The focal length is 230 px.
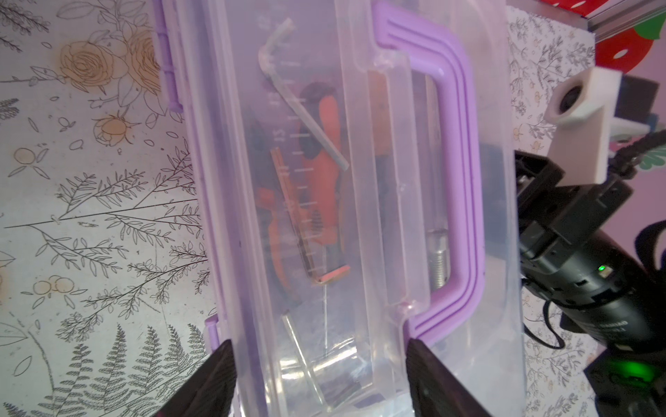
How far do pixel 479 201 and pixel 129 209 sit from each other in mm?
215

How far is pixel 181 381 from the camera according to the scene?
0.581 feet

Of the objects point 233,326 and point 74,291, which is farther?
point 74,291

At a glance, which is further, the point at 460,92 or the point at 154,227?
the point at 154,227

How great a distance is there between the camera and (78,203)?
0.152 metres

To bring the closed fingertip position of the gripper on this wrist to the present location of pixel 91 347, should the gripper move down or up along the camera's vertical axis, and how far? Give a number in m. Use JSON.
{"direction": "down", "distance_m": 0.030}

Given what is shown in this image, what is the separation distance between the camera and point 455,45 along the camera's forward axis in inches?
3.86

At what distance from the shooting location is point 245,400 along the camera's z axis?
9.0 cm

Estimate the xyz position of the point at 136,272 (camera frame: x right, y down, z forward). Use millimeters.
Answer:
(-132, 35, 165)

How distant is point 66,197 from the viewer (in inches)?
5.91

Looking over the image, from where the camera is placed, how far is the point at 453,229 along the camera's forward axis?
4.28 inches

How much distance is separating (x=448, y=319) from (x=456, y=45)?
0.374ft

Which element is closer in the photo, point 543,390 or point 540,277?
point 540,277

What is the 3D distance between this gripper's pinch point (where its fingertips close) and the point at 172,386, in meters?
0.154

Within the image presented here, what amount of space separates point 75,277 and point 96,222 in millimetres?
36

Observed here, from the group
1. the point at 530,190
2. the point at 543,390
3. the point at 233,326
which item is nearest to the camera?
the point at 233,326

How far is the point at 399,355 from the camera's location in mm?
113

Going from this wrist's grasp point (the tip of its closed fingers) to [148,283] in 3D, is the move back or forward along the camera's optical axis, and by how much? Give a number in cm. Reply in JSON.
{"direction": "forward", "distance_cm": 7.4}

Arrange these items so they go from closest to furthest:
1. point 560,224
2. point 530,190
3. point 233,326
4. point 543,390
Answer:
point 233,326
point 560,224
point 530,190
point 543,390

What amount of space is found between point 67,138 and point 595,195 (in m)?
0.326

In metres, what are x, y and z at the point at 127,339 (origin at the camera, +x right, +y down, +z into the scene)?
(-0.138, 0.079, 0.164)

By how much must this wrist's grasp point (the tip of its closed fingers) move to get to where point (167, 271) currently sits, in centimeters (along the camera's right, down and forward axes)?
(-11.4, -1.5, 7.8)

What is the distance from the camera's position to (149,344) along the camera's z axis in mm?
169

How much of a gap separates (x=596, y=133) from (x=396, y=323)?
7.48 inches

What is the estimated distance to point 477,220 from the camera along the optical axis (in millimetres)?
111

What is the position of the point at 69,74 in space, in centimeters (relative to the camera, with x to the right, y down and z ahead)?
(-16.2, -8.6, 14.9)

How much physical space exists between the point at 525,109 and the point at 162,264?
0.458 metres
